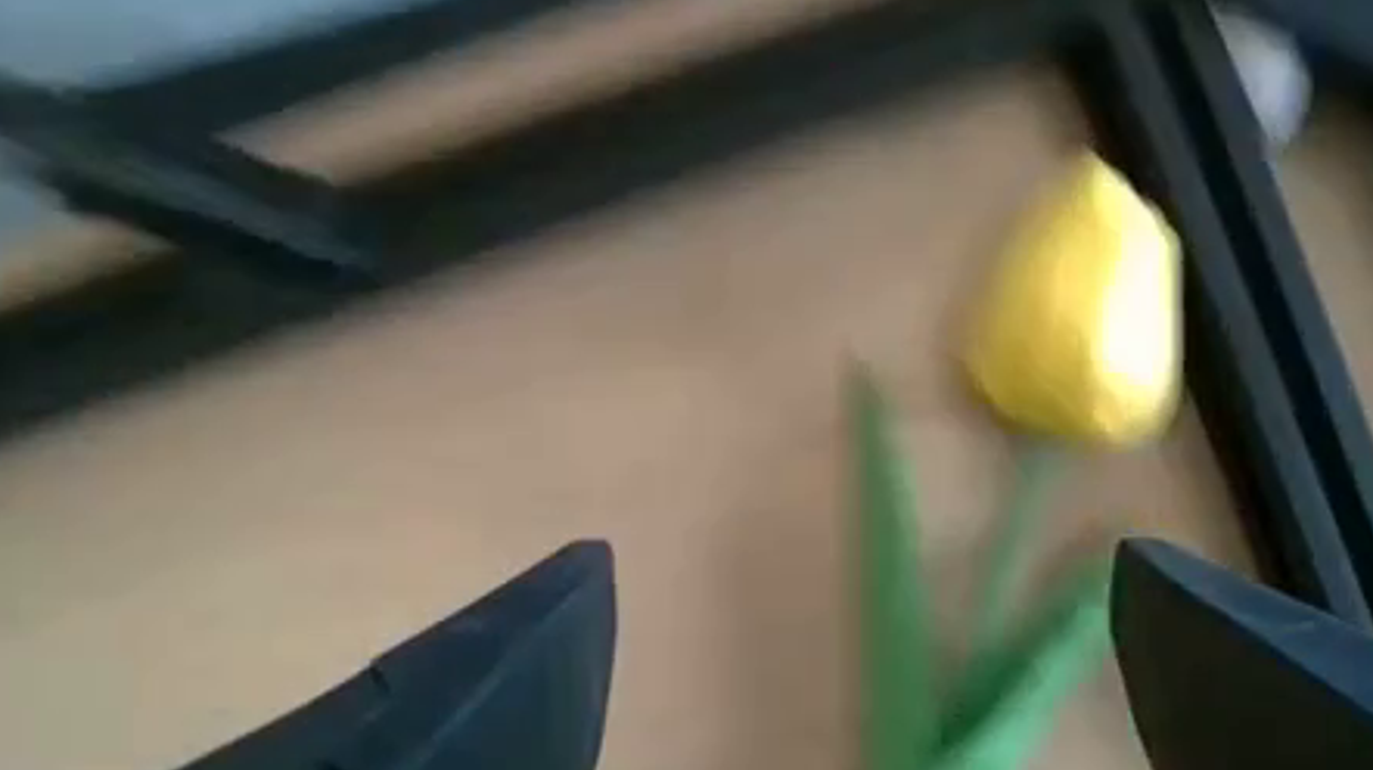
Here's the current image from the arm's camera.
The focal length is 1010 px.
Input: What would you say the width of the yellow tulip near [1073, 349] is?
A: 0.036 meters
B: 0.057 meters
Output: A
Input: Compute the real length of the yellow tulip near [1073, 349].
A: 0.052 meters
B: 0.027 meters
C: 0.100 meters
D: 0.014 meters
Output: A
